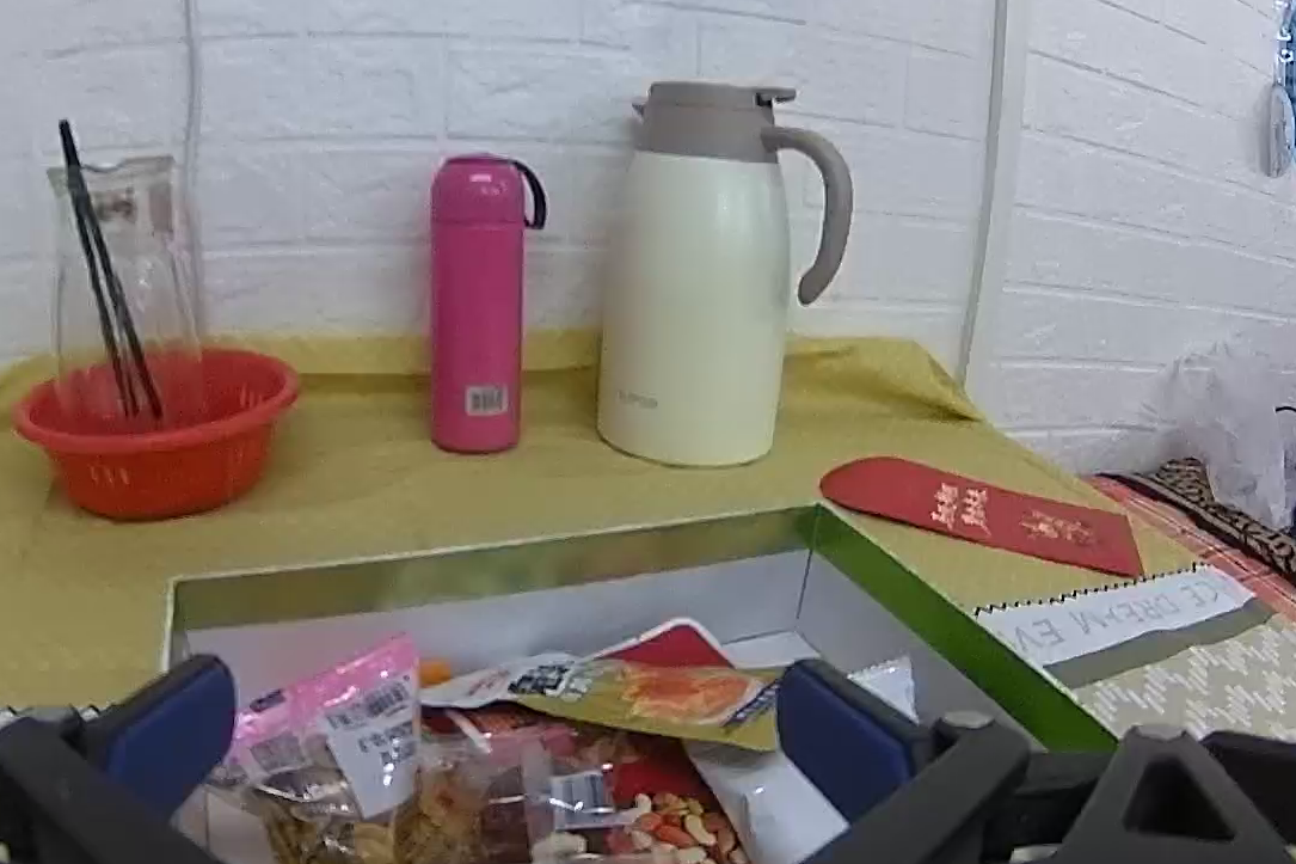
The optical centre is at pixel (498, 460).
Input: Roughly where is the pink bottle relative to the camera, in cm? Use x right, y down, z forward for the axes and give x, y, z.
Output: (-2.6, -14.9, 56.3)
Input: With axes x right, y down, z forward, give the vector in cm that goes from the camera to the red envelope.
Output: (25.5, 2.7, 56.2)
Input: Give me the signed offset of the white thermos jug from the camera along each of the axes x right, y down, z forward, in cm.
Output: (12.1, -10.4, 56.7)
